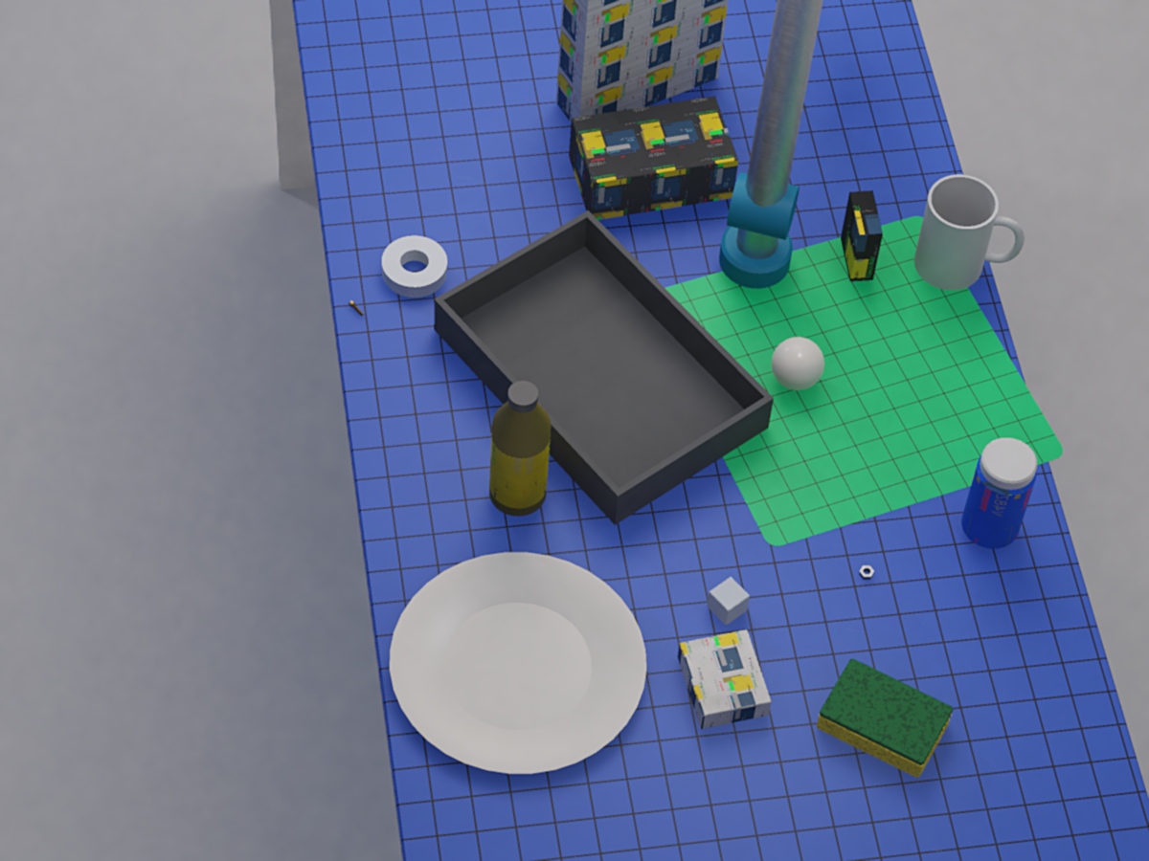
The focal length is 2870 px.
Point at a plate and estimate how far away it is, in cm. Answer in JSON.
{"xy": [517, 662], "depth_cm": 287.6}
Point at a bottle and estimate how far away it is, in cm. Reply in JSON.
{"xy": [519, 452], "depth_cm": 288.9}
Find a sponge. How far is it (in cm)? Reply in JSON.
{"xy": [884, 717], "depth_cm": 282.7}
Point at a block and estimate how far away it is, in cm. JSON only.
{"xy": [728, 601], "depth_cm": 290.0}
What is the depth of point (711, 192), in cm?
322.7
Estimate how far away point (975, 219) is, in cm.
318.1
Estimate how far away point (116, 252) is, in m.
4.145
